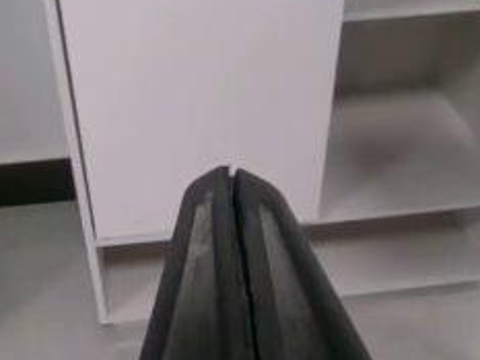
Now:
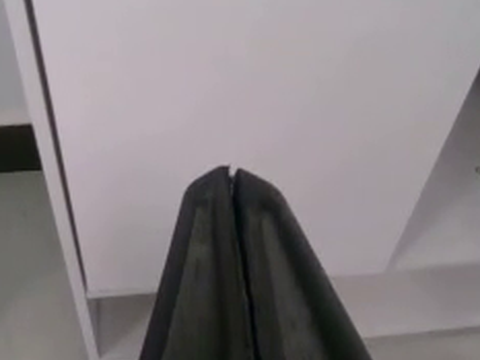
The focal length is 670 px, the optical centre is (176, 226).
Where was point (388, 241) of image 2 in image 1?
[315, 193]
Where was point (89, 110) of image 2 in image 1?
[93, 80]
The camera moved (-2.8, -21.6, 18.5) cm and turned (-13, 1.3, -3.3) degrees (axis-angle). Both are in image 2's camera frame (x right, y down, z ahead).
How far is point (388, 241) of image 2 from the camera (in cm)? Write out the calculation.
Match in image 1: (315, 193)
Lens distortion: small
Corrected for the turn = (315, 193) rotated by (13, -1.3, 3.3) degrees = (310, 45)
Parallax in y = 45 - 241 = -196 px
Pixels from centre = 45 - 226 = -181 px
Depth = (focal length * move down - pixels from centre * move ahead) / parallax = (670 * (-21.6) - (-181) * 18.5) / (-196) = (-14472 - (-3348.5)) / (-196) = -11123.5 / (-196) = 56.8 cm
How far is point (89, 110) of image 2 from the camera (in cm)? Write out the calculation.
Match in image 1: (93, 80)
Lens distortion: small
Corrected for the turn = (93, 80) rotated by (13, -1.3, 3.3) degrees = (84, -97)
Parallax in y = -97 - 110 = -207 px
Pixels from centre = -97 - 226 = -323 px
Depth = (focal length * move down - pixels from centre * move ahead) / parallax = (670 * (-21.6) - (-323) * 18.5) / (-207) = (-14472 - (-5975.5)) / (-207) = -8496.5 / (-207) = 41.0 cm
